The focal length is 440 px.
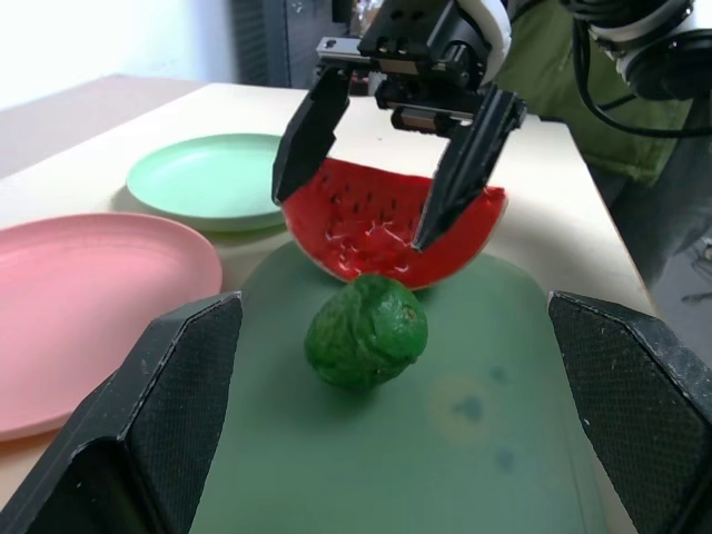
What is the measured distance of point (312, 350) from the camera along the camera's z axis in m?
0.216

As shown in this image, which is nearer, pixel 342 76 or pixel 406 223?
pixel 342 76

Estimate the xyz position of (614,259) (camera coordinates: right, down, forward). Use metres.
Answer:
(0.216, -0.007, 0.363)

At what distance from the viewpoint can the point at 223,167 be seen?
1.548 feet

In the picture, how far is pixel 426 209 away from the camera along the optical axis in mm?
168

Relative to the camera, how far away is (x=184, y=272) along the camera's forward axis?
31.4 centimetres

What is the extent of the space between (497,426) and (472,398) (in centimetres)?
2.0

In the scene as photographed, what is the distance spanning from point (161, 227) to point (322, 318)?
0.610ft

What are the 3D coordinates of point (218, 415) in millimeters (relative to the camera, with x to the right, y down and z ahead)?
(-27, 29, 85)

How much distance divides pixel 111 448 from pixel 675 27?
35.5 cm

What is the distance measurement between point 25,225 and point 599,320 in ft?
1.282

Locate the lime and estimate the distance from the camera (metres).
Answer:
(367, 332), 0.197 metres

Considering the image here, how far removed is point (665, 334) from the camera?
0.071 m

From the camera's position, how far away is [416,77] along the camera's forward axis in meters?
0.197

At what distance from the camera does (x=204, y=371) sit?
0.259ft

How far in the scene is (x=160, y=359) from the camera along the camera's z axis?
0.216ft

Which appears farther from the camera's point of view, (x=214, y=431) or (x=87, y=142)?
(x=87, y=142)

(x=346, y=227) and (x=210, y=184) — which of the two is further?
(x=210, y=184)
